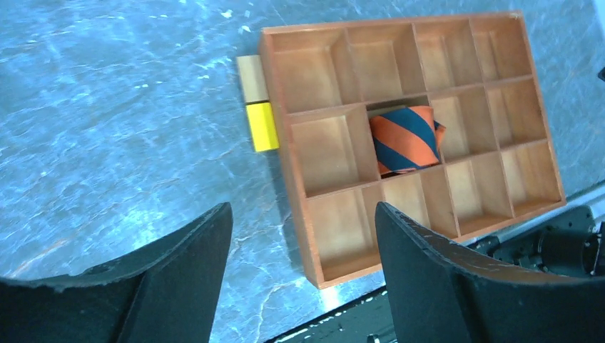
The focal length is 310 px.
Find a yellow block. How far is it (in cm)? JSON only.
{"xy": [259, 111], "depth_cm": 32.6}
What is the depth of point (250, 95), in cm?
32.6
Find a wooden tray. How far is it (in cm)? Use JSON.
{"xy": [354, 69], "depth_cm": 32.6}
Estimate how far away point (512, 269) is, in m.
0.074
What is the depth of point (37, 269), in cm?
27.3
